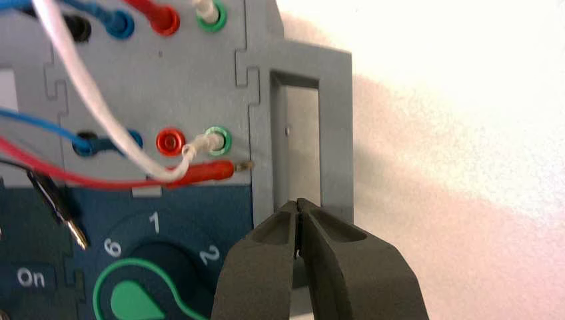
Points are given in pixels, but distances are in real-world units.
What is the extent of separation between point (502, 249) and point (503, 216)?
0.96 inches

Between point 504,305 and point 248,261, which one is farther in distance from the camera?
point 504,305

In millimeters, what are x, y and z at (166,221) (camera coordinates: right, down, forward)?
(-57, 32, 141)

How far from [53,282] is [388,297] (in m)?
0.174

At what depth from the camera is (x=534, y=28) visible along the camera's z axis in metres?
0.192

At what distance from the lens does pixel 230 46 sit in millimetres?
130

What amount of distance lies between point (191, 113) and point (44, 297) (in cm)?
13.2

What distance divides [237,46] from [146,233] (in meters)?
0.102

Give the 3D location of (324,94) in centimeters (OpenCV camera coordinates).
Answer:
(2.0, -2.9, 12.8)

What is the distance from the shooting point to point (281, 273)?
7.2 cm

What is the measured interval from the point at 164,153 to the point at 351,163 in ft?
0.287

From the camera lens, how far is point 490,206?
20.4 centimetres

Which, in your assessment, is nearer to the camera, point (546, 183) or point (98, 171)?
point (98, 171)

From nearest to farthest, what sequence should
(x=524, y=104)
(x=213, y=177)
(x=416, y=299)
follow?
(x=416, y=299) < (x=213, y=177) < (x=524, y=104)

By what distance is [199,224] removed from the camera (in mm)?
139

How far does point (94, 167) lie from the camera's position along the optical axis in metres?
0.143

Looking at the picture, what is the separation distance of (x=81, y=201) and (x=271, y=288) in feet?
0.417

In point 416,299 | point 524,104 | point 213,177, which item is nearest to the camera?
point 416,299

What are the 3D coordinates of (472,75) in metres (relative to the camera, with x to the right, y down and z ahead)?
(0.136, -0.059, 0.199)

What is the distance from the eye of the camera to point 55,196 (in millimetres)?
140

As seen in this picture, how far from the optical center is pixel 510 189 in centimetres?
20.2

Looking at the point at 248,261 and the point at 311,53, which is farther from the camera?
the point at 311,53

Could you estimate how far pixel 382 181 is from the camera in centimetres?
21.2
